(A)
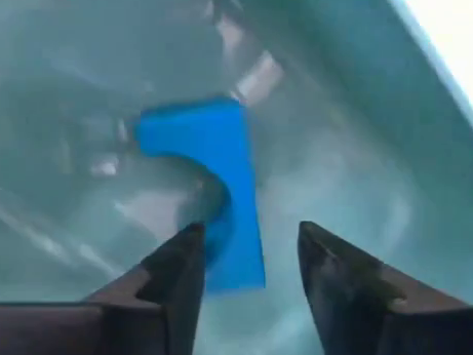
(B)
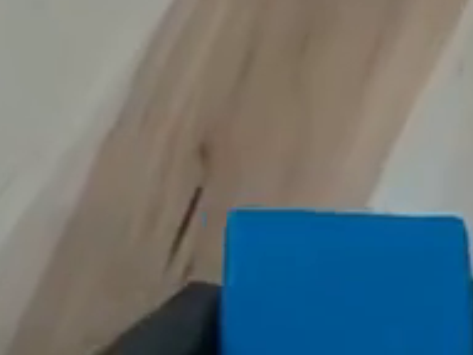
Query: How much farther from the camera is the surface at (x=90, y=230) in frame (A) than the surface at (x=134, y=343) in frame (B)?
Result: 4.1 cm
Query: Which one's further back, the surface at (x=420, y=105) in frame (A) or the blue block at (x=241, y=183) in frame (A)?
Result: the surface at (x=420, y=105) in frame (A)
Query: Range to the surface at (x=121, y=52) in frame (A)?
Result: ~11.2 cm
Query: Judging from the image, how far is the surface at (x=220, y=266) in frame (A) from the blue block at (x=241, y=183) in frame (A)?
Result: ~3.1 cm
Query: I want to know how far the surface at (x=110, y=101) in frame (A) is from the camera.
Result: ~11.3 cm
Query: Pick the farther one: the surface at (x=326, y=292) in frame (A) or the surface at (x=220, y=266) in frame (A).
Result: the surface at (x=220, y=266) in frame (A)
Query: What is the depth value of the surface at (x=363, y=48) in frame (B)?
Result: ~12.8 cm
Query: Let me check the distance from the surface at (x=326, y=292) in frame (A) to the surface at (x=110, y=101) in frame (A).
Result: ~9.1 cm
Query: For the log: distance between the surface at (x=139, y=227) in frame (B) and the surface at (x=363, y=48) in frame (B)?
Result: ~4.6 cm
